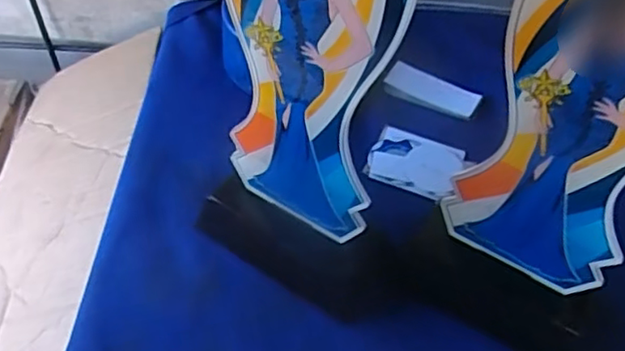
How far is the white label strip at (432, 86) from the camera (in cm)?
54.7
